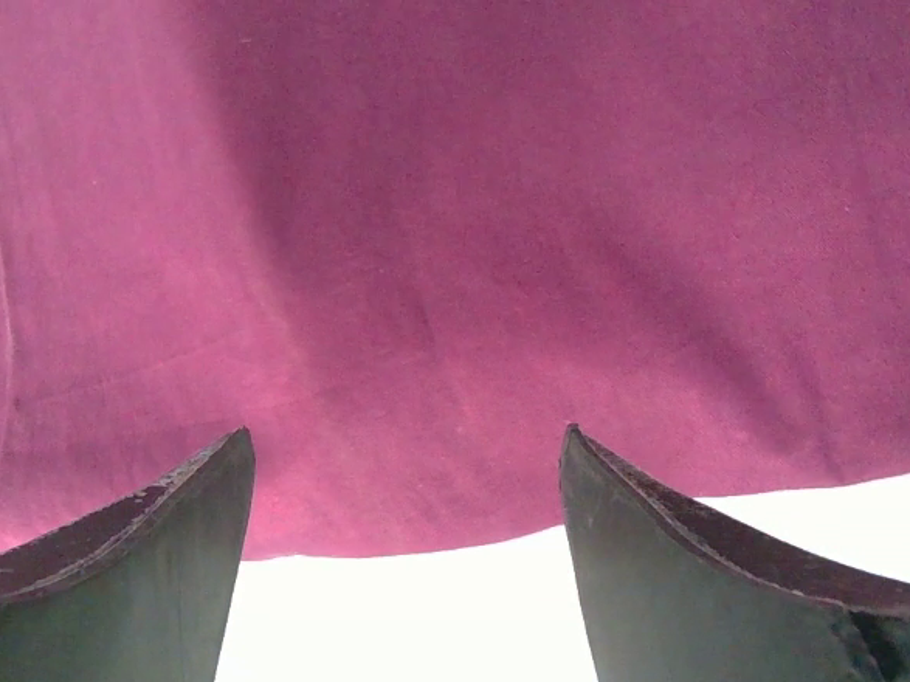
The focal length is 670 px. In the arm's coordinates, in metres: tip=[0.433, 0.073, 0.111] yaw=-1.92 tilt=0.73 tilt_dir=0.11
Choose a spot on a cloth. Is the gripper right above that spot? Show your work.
Cloth: at (394, 231)
Going straight down, the gripper lands at: (471, 388)
Offset right in the picture ≈ -0.024 m
Offset up in the picture ≈ 0.046 m
Picture right, in the arm's axes = (cos(yaw), sin(yaw)) = (cos(-1.92), sin(-1.92)) = (-0.342, -0.940)
Picture up, in the arm's axes = (-sin(yaw), cos(yaw)) = (0.940, -0.342)
Move = offset right * picture right + offset up * picture up = -0.024 * (-0.342, -0.940) + 0.046 * (0.940, -0.342) = (0.051, 0.007) m
Goal = tip + move = (0.433, 0.073) + (0.051, 0.007) = (0.484, 0.080) m
Length of the move = sqrt(0.051^2 + 0.007^2) = 0.051 m
Lined up (within 0.02 m)? 0.051 >= 0.02, so no
